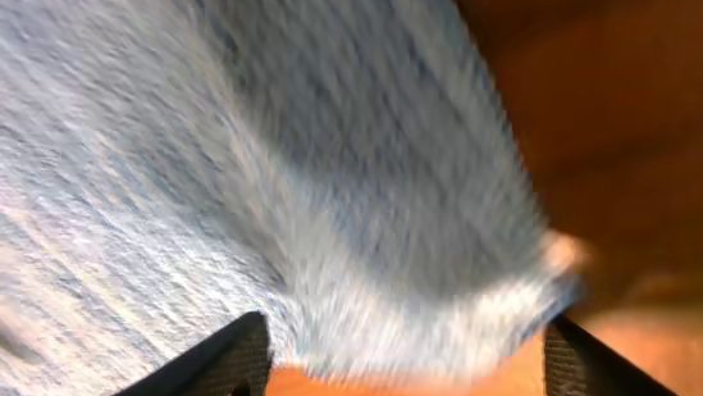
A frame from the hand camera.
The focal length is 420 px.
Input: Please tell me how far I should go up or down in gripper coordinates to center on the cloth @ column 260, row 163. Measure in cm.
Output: Go 4.2 cm up.
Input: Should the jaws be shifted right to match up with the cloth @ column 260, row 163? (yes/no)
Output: no
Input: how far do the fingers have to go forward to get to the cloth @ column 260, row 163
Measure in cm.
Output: Something like 0.8 cm.
